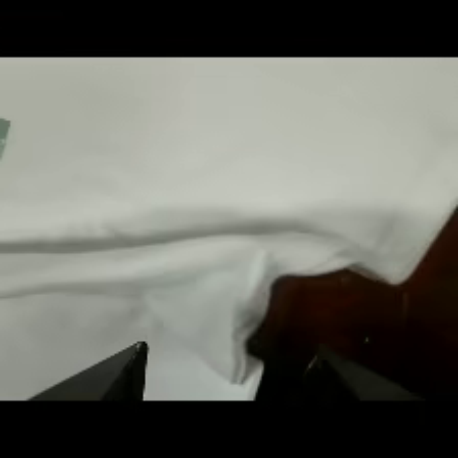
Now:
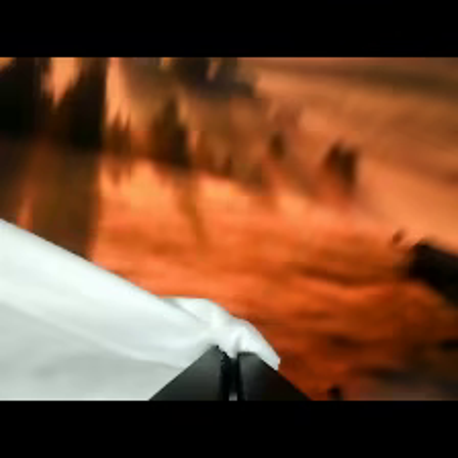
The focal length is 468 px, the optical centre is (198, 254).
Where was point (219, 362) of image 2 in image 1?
on the gripper
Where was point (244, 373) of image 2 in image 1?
on the gripper
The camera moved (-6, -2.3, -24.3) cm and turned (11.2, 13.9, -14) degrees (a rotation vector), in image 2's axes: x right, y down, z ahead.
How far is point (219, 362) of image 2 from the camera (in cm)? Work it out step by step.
In image 1: it moves with the camera, so can't triangulate
Depth by eye: about 14.3 cm
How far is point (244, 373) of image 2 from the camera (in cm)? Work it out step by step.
In image 1: it moves with the camera, so can't triangulate
Depth by eye: about 13.4 cm
